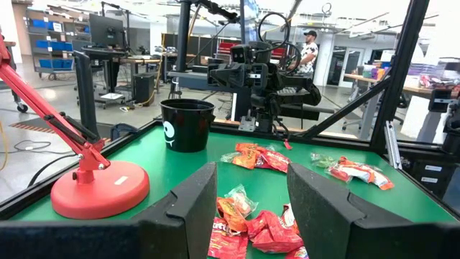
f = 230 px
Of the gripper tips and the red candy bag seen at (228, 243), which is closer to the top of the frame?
The gripper tips
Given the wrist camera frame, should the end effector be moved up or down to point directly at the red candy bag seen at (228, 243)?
Down
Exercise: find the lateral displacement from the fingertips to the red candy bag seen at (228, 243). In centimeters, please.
Left 1.5 cm
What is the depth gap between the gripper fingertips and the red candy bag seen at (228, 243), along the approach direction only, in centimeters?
14.4 cm
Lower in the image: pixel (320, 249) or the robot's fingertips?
Pixel (320, 249)
